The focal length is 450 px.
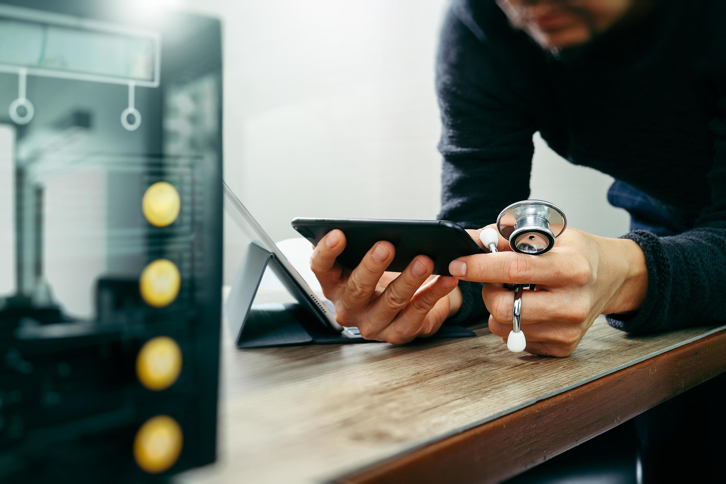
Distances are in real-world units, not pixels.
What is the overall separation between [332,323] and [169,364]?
0.27 m

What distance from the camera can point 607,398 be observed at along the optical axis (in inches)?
14.2

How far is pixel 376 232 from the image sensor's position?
0.39 meters

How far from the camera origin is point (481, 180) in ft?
2.74

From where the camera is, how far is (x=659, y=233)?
3.62 feet

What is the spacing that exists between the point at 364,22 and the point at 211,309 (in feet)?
7.50

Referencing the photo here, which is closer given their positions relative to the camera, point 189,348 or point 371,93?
point 189,348

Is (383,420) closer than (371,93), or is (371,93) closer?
(383,420)

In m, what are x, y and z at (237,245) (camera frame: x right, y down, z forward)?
(-0.70, 0.02, 2.51)

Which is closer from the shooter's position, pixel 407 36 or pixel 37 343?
pixel 37 343

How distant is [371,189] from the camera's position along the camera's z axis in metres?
2.22

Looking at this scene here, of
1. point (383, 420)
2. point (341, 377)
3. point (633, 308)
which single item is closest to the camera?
point (383, 420)

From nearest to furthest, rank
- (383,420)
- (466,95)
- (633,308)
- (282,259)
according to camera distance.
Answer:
(383,420) < (282,259) < (633,308) < (466,95)

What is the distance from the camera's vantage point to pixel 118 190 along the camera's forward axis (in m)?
0.22

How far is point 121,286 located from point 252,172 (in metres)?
2.46

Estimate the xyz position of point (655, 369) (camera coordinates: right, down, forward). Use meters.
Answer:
(0.27, 0.12, 0.42)

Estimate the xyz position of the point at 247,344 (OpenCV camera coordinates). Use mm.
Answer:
(-114, 101, 442)

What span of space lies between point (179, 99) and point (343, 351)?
284mm

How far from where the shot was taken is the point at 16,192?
0.21 metres

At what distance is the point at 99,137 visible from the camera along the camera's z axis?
22 cm

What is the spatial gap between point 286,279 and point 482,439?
28cm

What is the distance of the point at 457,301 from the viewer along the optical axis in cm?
57

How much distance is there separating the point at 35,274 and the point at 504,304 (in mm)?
357
